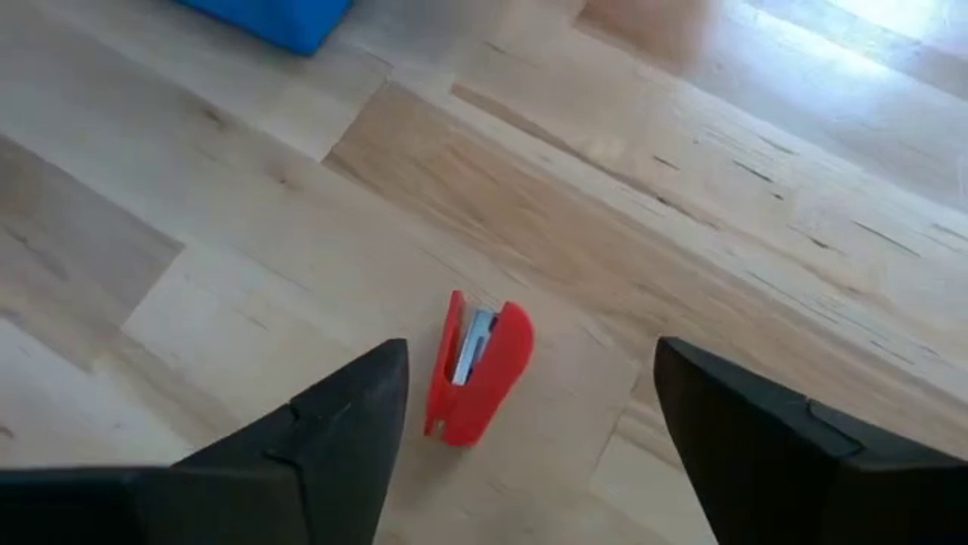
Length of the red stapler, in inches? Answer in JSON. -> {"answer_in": 1.4}
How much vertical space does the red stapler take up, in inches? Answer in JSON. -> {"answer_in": 0.6}
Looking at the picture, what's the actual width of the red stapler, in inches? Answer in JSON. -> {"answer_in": 0.8}
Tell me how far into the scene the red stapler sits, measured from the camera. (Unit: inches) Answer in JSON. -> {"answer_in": 4.9}
